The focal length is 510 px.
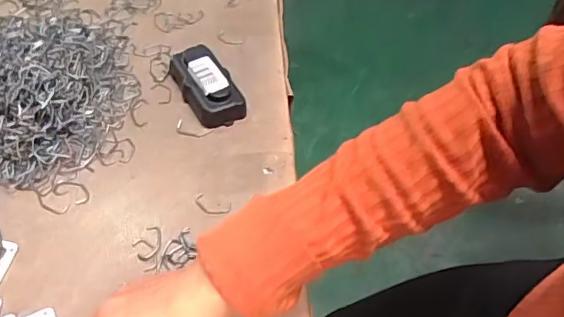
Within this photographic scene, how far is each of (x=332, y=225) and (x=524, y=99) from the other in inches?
4.84

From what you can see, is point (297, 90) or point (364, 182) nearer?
point (364, 182)

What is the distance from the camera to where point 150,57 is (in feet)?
1.927

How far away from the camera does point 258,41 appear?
62.2 cm

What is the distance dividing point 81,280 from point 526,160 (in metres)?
0.336

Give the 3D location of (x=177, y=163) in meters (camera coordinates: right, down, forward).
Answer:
(-0.103, 0.005, 0.489)

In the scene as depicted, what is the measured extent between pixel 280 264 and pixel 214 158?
0.218 m

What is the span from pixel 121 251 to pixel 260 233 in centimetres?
17.4

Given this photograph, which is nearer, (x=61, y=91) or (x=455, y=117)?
(x=455, y=117)

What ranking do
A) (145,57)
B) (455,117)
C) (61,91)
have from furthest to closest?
(145,57)
(61,91)
(455,117)

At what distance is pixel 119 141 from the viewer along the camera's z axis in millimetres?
503

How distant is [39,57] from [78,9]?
0.125 metres

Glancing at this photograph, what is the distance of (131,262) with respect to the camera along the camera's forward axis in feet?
1.365

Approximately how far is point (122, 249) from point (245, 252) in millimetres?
171

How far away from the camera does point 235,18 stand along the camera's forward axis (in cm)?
64.5

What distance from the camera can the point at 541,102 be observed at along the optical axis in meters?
0.293

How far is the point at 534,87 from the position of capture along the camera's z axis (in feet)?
0.963

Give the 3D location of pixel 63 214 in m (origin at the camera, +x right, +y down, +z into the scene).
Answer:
(-0.201, 0.051, 0.444)

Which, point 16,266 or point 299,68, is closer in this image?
point 16,266

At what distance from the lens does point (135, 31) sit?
0.610 metres

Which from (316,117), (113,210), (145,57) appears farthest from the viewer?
(316,117)

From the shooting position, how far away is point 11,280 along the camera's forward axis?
1.306ft

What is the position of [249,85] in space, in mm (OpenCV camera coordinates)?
(-37, -79, 568)
